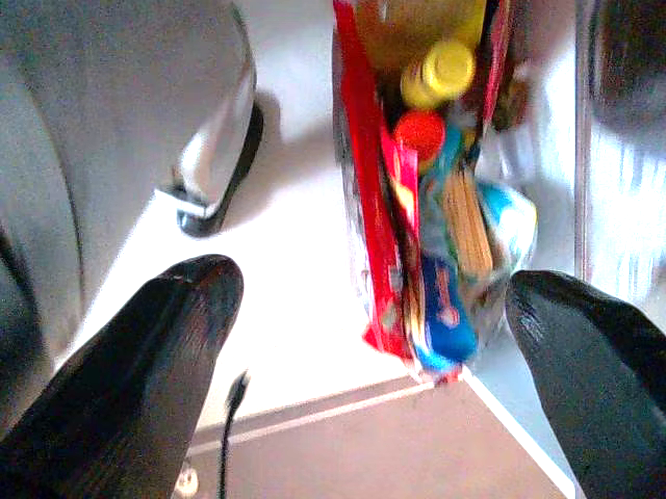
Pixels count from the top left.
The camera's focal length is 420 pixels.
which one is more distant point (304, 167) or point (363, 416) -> point (363, 416)
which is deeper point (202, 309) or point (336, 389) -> point (336, 389)
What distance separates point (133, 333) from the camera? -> 6.4 cm
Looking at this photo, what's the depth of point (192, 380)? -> 7.6 cm
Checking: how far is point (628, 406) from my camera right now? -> 6.4 cm
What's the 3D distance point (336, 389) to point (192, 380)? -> 67.3 cm
